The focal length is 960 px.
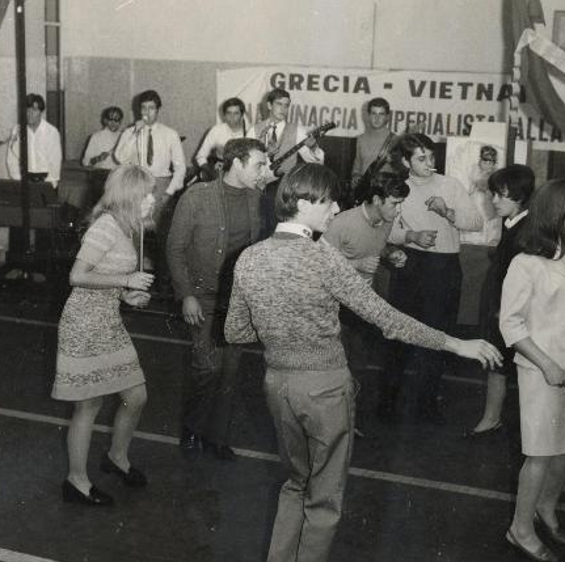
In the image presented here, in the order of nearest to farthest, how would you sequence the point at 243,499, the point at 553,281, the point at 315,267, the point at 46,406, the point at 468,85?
the point at 315,267 < the point at 553,281 < the point at 243,499 < the point at 46,406 < the point at 468,85

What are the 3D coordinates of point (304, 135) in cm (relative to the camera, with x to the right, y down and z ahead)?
(22, -142, 936)

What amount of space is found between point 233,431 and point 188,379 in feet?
3.95

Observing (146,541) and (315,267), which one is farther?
(146,541)

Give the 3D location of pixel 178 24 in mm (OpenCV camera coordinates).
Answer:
(-1243, -3085, 11571)

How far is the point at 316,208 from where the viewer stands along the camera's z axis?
145 inches

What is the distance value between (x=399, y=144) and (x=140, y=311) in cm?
406

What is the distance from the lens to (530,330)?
4.35m

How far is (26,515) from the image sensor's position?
5027 mm

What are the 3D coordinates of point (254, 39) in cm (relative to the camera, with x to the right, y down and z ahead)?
(-32, -281, 1122)

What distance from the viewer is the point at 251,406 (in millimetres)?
6786

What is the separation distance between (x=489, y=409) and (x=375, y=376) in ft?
4.84

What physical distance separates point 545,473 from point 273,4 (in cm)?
796

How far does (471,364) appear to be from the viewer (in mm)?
8075

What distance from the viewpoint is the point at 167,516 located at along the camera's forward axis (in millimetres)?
5011

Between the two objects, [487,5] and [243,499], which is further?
[487,5]

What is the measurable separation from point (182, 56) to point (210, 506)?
297 inches

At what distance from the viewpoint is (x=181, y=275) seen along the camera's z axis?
5530mm

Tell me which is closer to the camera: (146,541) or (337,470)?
(337,470)

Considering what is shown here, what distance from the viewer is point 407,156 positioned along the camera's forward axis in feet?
20.6

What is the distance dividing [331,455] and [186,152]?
8272 mm

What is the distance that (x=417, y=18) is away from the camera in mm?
10453

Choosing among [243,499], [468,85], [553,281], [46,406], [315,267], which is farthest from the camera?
[468,85]
